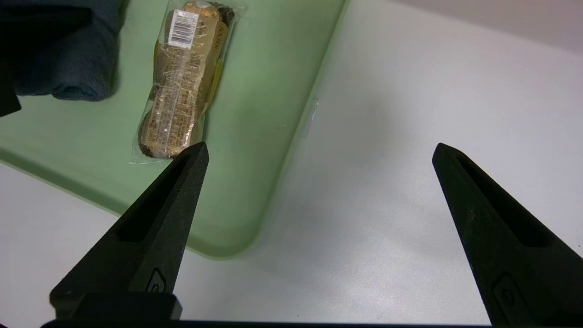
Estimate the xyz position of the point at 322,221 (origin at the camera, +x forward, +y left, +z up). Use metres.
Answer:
(0.221, -0.021, -0.041)

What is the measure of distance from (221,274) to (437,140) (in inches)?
7.56

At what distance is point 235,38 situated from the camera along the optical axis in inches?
9.11

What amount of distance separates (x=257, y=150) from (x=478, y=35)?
0.180m

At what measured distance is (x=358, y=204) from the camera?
21.8 centimetres

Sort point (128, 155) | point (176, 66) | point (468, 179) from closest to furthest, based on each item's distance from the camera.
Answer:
point (468, 179), point (176, 66), point (128, 155)

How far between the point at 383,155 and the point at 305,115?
0.211ft

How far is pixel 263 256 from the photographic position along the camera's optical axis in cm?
22.8

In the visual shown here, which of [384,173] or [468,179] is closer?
[468,179]

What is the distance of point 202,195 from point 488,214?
201mm

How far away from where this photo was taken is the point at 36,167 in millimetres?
255

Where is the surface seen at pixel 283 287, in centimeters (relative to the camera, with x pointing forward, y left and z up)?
(22.5, 0.8, -9.3)

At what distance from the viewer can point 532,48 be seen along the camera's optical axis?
203 millimetres

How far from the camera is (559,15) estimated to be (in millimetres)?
201

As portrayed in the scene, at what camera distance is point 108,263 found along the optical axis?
0.064m

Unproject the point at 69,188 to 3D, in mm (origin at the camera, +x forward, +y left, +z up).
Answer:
(247, 190, -19)

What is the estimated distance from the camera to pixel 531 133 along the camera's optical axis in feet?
0.665

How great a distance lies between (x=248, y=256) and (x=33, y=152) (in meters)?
0.212

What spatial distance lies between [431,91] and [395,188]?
75 mm

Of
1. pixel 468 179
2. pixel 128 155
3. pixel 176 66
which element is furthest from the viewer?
pixel 128 155

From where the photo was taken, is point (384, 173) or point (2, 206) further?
point (2, 206)

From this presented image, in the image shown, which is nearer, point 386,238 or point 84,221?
point 386,238

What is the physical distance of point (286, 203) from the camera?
22.6cm
